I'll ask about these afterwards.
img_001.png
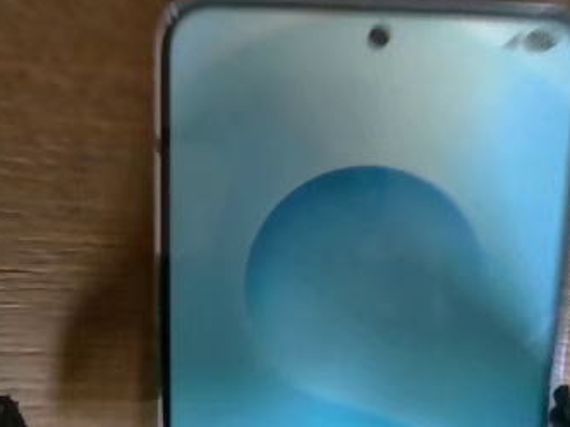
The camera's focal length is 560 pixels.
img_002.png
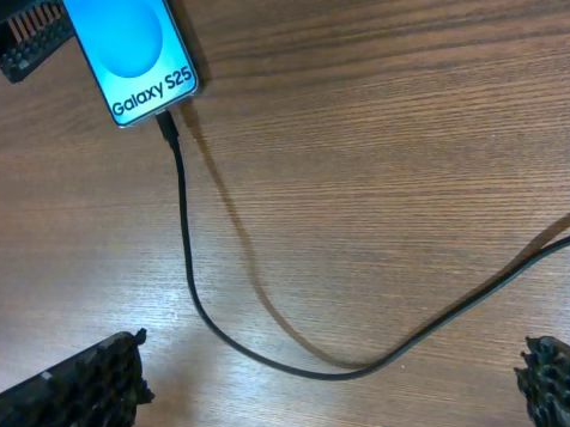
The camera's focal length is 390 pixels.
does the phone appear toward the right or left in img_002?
left
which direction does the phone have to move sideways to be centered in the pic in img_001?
left
